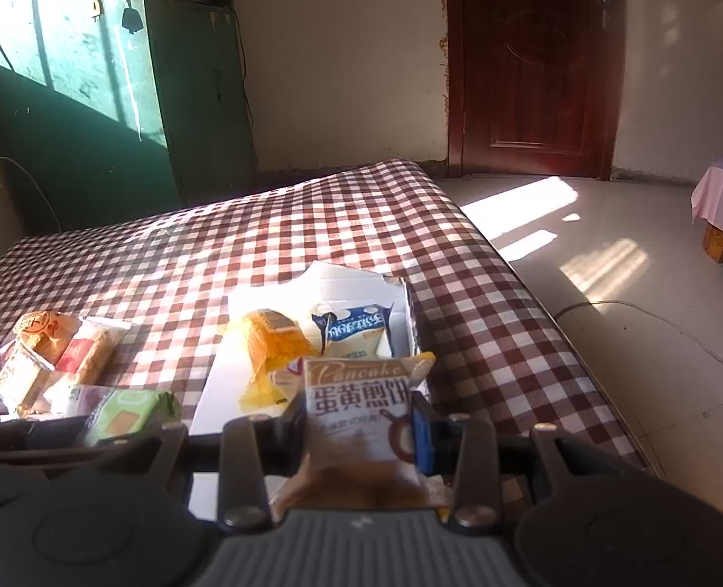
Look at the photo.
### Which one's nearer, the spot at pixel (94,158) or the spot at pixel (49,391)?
spot at pixel (49,391)

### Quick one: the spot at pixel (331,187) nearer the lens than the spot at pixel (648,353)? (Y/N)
Y

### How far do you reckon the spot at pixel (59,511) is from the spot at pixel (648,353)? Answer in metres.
1.122

